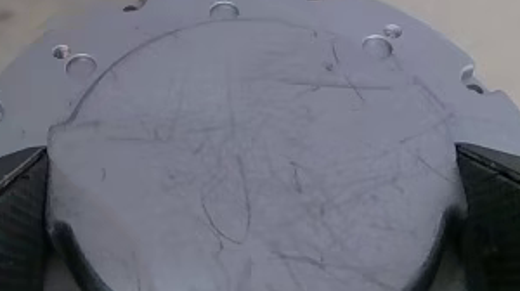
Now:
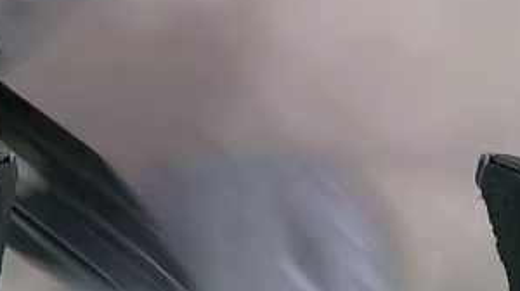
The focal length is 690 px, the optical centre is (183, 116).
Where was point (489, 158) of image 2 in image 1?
on the gripper
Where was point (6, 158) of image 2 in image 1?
on the gripper
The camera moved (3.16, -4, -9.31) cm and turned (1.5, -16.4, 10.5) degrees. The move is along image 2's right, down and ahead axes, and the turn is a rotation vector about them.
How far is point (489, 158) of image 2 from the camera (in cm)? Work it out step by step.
In image 1: it moves with the camera, so can't triangulate
Depth by eye ~ 10.0 cm
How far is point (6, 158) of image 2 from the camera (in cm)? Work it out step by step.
In image 1: it moves with the camera, so can't triangulate
Depth by eye ~ 10.1 cm
